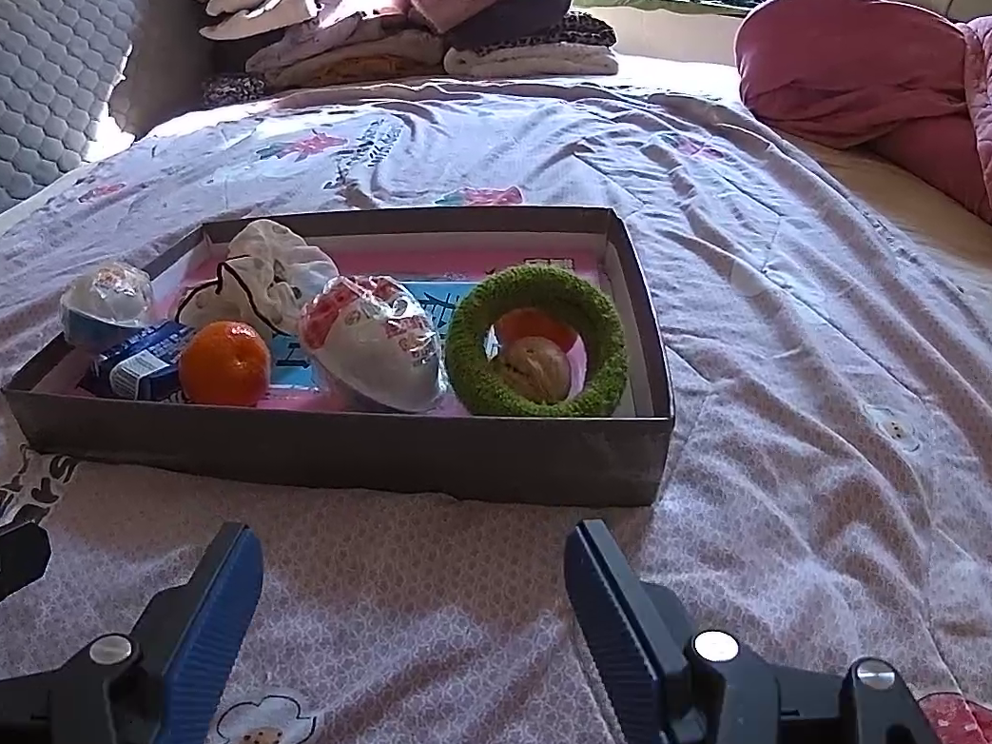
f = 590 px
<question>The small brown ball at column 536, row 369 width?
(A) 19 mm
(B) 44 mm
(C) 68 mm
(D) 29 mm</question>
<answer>(D)</answer>
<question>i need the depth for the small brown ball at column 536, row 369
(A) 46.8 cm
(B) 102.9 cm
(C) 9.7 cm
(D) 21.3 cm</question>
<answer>(D)</answer>
